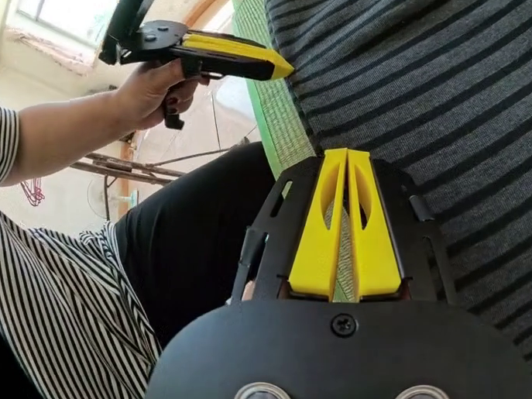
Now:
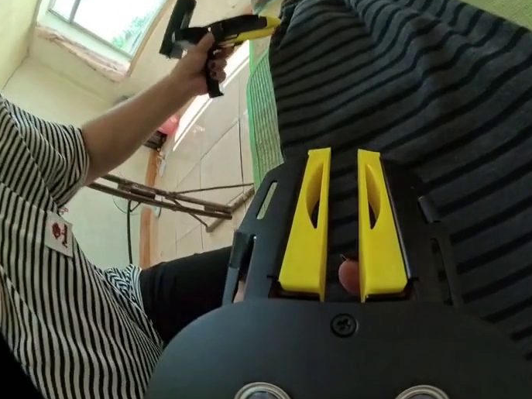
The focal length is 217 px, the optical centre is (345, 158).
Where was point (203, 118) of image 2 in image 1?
hidden
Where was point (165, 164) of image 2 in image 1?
[138, 153]
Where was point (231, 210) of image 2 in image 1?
hidden
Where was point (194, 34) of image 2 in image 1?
moved
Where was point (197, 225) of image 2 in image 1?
hidden
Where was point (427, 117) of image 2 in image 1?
out of view
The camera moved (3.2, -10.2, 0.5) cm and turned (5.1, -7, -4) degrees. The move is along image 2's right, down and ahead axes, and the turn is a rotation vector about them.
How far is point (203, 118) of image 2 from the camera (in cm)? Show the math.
In image 1: hidden, so can't triangulate
Depth ≈ 151.4 cm
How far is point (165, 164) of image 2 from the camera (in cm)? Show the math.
In image 1: (138, 153)
Lens distortion: too large to triangulate
Depth ≈ 182.3 cm
